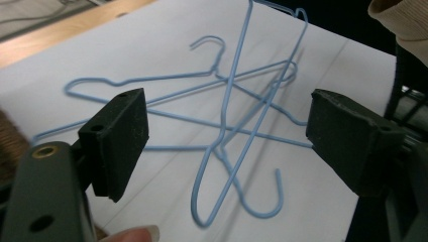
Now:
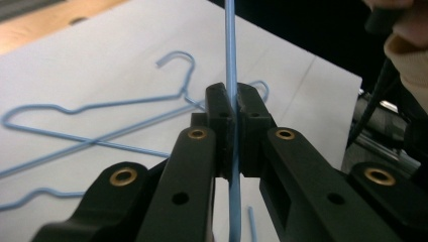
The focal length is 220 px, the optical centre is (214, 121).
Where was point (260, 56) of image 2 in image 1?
[290, 40]
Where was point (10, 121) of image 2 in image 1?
[70, 90]
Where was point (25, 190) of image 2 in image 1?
hidden
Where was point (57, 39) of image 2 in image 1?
[106, 28]
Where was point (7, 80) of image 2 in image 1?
[68, 59]
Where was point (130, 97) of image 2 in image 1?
[167, 73]
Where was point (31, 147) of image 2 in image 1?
[85, 110]
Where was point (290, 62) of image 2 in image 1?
[320, 44]
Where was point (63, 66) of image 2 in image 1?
[110, 48]
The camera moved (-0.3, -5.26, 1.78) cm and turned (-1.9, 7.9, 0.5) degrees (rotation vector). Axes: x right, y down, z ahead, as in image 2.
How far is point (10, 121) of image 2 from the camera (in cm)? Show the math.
In image 1: (70, 90)
Lens distortion: small
Without the rotation = (70, 90) rotated by (1.9, -7.9, -0.5) degrees = (21, 80)
Parallax in y = 80 − 121 = -41 px
Pixels from centre = 80 − 121 = -41 px
Depth = (focal length × move down − pixels from centre × move ahead) / parallax = (220 × (-5.26) − (-41) × 1.78) / (-41) = (-1157.2 − (-72.98)) / (-41) = -1084.22 / (-41) = 26.4 cm
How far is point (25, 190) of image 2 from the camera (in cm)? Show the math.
In image 1: hidden, so can't triangulate
Estimated depth ≈ 22.3 cm
